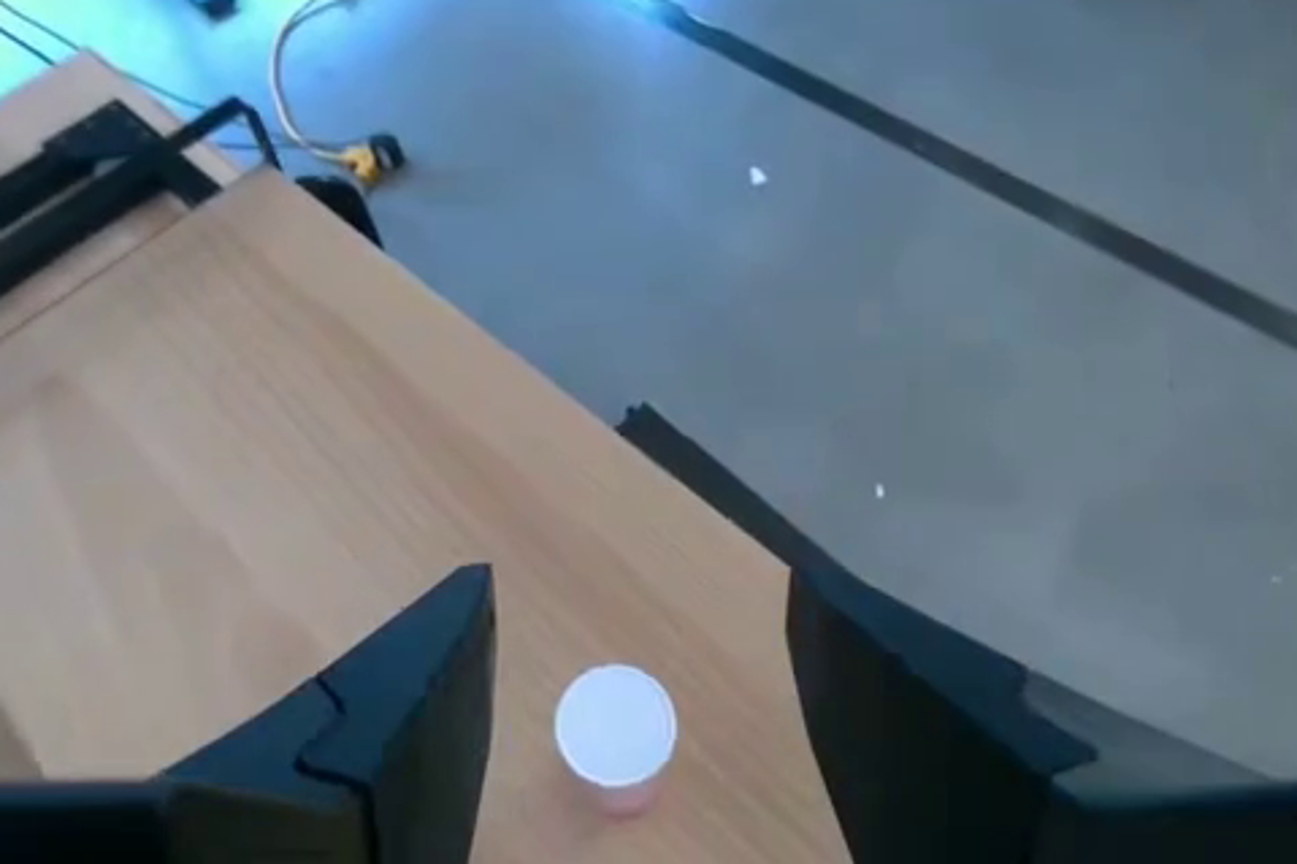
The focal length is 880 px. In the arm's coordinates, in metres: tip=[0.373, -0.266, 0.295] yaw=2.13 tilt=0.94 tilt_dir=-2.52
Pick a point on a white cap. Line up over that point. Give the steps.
White cap: at (613, 713)
Where the gripper would land: (662, 769)
Gap right in the picture ≈ -0.010 m
Gap up in the picture ≈ 0.012 m
Picture right, in the arm's axes = (cos(yaw), sin(yaw)) = (cos(2.13), sin(2.13)) = (-0.531, 0.848)
Picture up, in the arm's axes = (-sin(yaw), cos(yaw)) = (-0.848, -0.531)
Move = gap right × picture right + gap up × picture up = -0.010 × (-0.531, 0.848) + 0.012 × (-0.848, -0.531) = (-0.005, -0.015) m
Goal = tip + move = (0.373, -0.266) + (-0.005, -0.015) = (0.368, -0.281) m
Distance to move = √((-0.005)² + (-0.015)²) = 0.016 m
Lined up before moving (within 0.02 m)? 0.016 < 0.02, so yes
